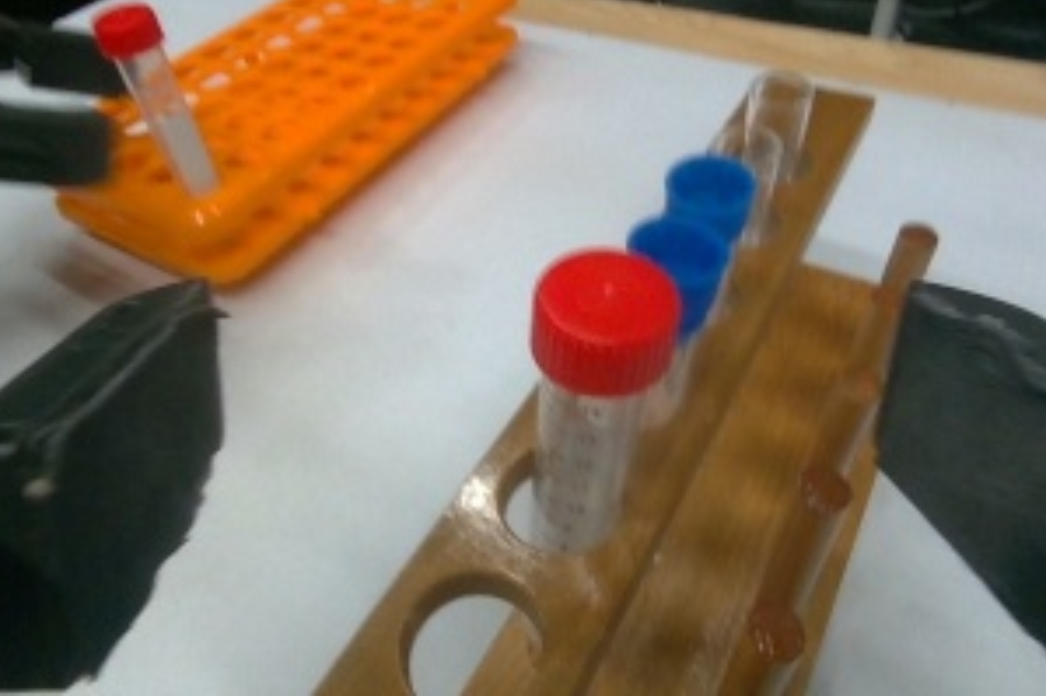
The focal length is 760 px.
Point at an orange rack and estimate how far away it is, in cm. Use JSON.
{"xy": [334, 75], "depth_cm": 36.2}
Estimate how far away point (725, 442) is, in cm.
22.4
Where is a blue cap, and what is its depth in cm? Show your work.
Pixel: (669, 239)
Endpoints: (663, 217), (712, 302)
Size in pixels = √((712 − 663)² + (302 − 217)²) = 98 px
Real size ≈ 1.6 cm
Distance from the camera = focal length × real size ÷ size in pixels = 760 × 1.6 ÷ 98 = 12.4 cm
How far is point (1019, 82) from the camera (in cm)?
41.2
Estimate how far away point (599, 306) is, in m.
0.105
